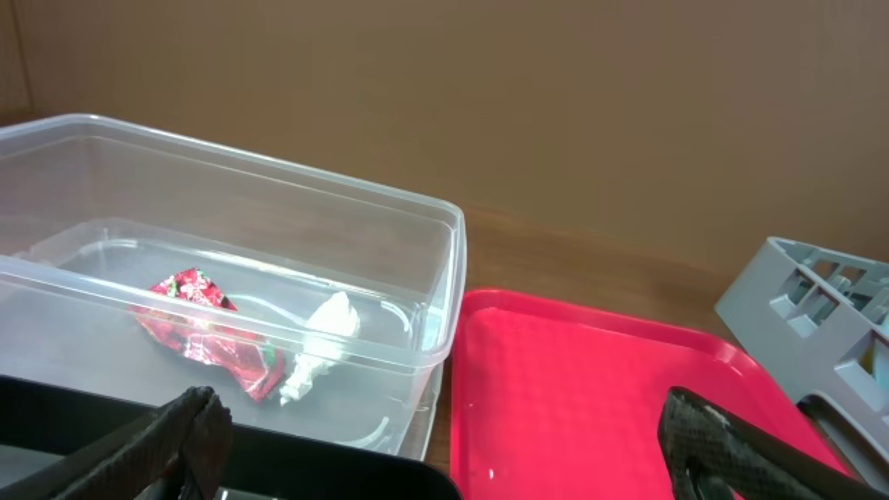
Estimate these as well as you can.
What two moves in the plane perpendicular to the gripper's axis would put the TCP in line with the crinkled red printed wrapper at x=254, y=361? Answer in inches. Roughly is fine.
5 inches to the left / 5 inches down
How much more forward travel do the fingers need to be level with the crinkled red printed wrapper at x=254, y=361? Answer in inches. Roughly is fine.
6 inches
